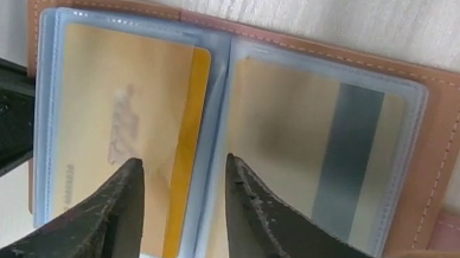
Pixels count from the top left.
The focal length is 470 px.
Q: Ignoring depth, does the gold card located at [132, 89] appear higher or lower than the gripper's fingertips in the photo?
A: higher
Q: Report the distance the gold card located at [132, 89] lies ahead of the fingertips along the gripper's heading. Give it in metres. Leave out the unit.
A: 0.032
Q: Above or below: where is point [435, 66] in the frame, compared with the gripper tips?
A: above
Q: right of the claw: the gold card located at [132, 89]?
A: no
